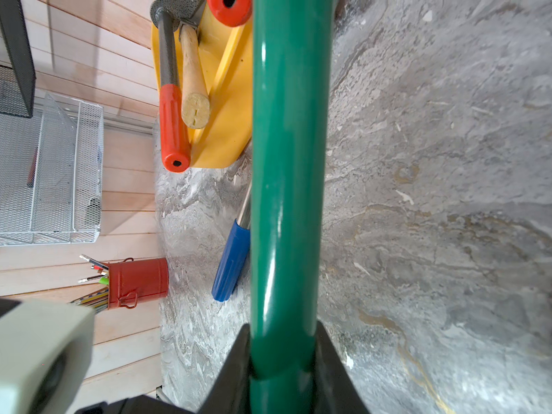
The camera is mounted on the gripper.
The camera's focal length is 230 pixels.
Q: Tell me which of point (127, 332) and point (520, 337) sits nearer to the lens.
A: Point (520, 337), it seems.
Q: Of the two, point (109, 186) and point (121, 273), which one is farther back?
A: Point (109, 186) is more distant.
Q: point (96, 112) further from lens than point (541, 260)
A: yes
